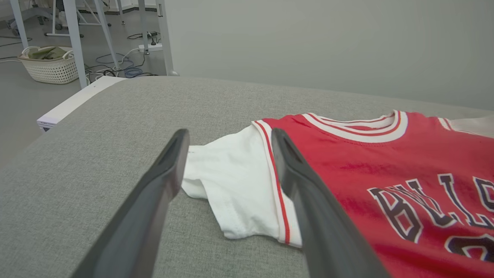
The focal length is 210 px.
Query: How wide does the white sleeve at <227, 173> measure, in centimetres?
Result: 8.5 centimetres
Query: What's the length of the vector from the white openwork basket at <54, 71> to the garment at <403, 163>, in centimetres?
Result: It comes to 145.5 centimetres.
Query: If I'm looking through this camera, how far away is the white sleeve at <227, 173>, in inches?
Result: It's 9.0 inches away.
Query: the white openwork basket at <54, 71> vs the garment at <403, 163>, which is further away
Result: It's the white openwork basket.
